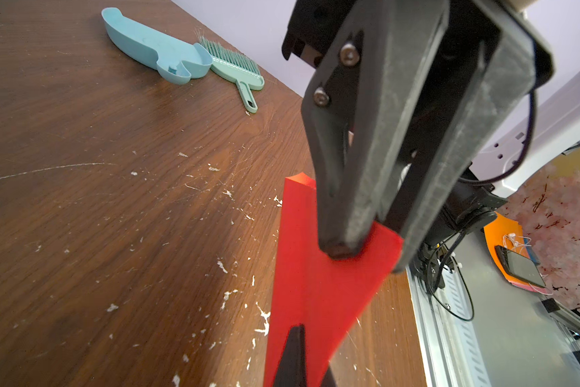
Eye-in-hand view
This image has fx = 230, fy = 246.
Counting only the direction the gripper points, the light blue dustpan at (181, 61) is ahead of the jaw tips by 30.8 cm.
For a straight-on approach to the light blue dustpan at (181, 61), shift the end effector 16.8 cm left and 10.8 cm up.
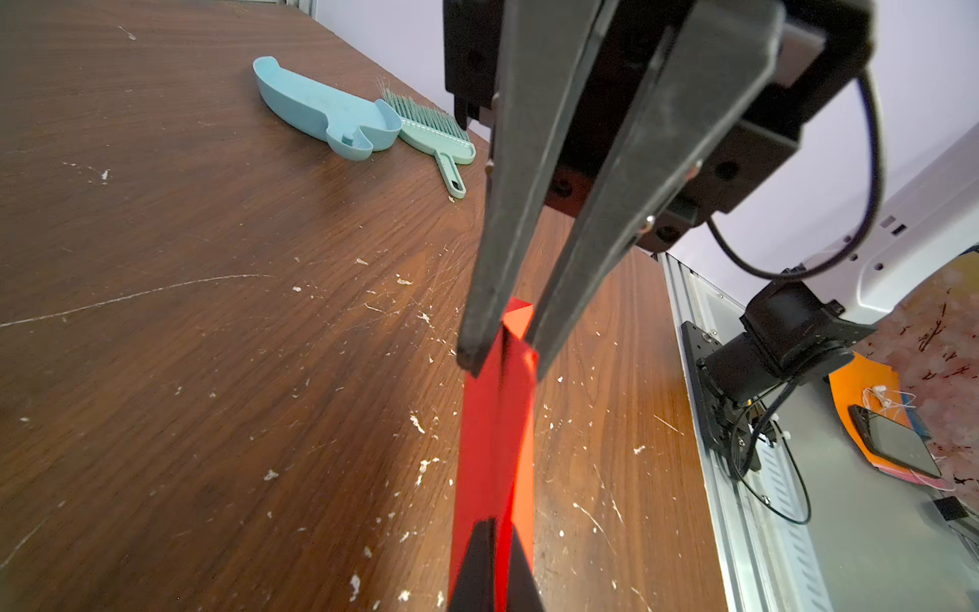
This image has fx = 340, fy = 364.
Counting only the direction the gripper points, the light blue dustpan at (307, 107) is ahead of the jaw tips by 30.7 cm.
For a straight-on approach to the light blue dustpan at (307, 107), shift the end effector 16.8 cm left and 11.9 cm up.
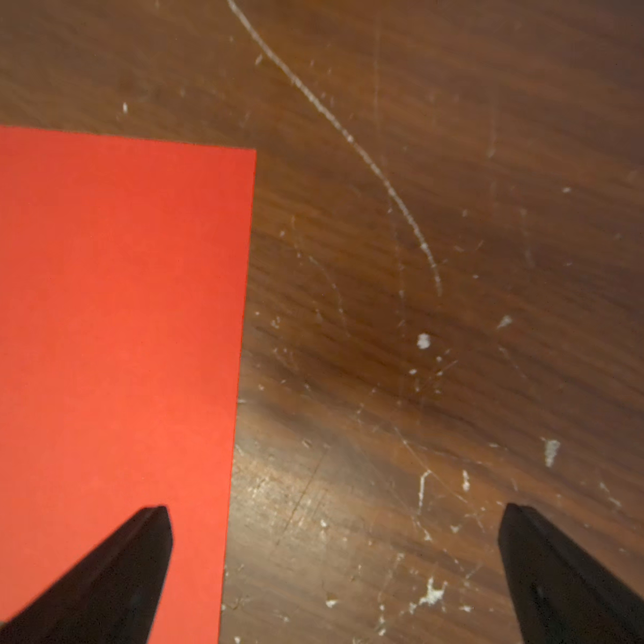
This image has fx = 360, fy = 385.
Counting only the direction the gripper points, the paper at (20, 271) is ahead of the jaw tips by 7.2 cm.
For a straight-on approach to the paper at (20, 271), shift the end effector 12.0 cm left and 4.2 cm up.
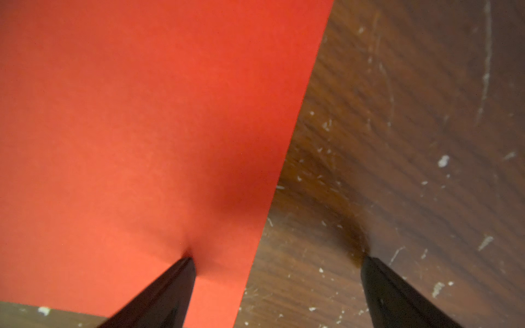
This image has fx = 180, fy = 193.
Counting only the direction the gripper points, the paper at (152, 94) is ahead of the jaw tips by 0.9 cm.
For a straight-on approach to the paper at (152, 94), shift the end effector 4.5 cm left and 7.9 cm up.
